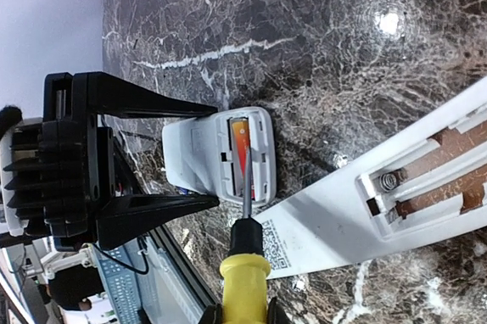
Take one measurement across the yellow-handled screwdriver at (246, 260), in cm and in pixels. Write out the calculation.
Real span ≈ 1.5 cm
Opposite edges: (223, 260), (266, 260)
Span in pixels = 266 − 223 = 43 px
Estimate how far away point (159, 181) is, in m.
0.336
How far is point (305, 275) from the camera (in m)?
0.156
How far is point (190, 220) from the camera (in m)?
0.280
